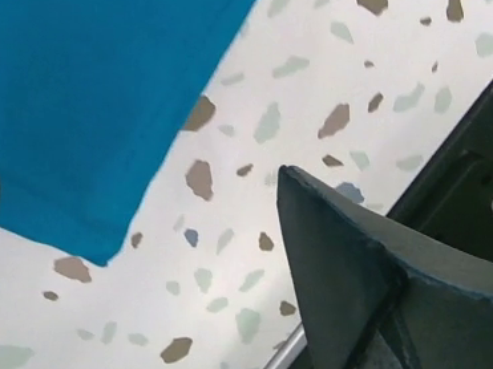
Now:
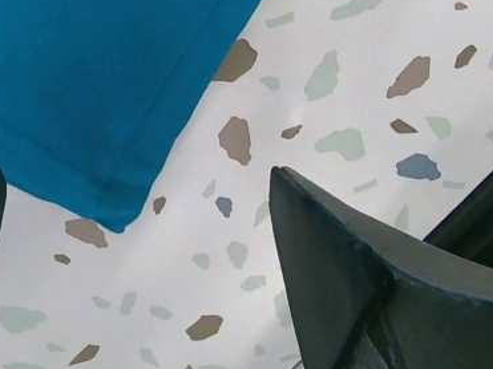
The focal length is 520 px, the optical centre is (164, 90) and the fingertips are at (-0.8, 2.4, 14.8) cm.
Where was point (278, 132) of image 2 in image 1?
[234, 170]
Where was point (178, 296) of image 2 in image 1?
[153, 322]
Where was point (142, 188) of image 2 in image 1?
[122, 225]
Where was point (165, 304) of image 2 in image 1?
[142, 331]
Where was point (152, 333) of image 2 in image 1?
[130, 360]
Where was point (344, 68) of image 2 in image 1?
[284, 116]
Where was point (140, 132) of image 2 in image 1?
[121, 176]
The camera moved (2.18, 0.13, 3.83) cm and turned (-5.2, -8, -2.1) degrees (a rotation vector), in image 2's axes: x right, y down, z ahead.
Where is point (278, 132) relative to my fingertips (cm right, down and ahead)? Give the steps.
Same point in image 1: (234, 170)
Lens distortion: small
Without the rotation = (234, 170) rotated by (5.2, 8, 2.1) degrees = (307, 128)
Shift in x = 307 - 278 = 29 px
Pixels from centre = 307 - 164 = 143 px
Depth = (focal length * move right - pixels from centre * move ahead) / shift = (520 * 2.18 - 143 * 3.83) / 29 = (1133.6 - 547.69) / 29 = 585.91 / 29 = 20.2 cm
Right of the camera = (x - centre x) * depth / focal length = (278 - 164) * 20.2 / 520 = 4.4 cm
Down from the camera = (y - centre y) * depth / focal length = (132 - 90) * 20.2 / 520 = 1.6 cm
From the fingertips = (right, down, depth) - fingertips = (4.4, 1.6, 20.2) - (-0.8, 2.4, 14.8) = (5.2, -0.8, 5.4) cm
If I closed now, would that point be between the fingertips? no
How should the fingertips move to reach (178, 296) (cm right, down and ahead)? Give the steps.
Same point in image 1: (153, 322)
Lens distortion: small
Without the rotation = (153, 322) rotated by (5.2, 8, 2.1) degrees = (218, 269)
Shift in x = 218 - 178 = 40 px
Pixels from centre = 218 - 164 = 54 px
Depth = (focal length * move right - pixels from centre * move ahead) / shift = (520 * 2.18 - 54 * 3.83) / 40 = (1133.6 - 206.82) / 40 = 926.78 / 40 = 23.2 cm
Right of the camera = (x - centre x) * depth / focal length = (178 - 164) * 23.2 / 520 = 0.6 cm
Down from the camera = (y - centre y) * depth / focal length = (296 - 90) * 23.2 / 520 = 9.2 cm
From the fingertips = (right, down, depth) - fingertips = (0.6, 9.2, 23.2) - (-0.8, 2.4, 14.8) = (1.4, 6.8, 8.4) cm
If I closed now, would that point be between the fingertips? no
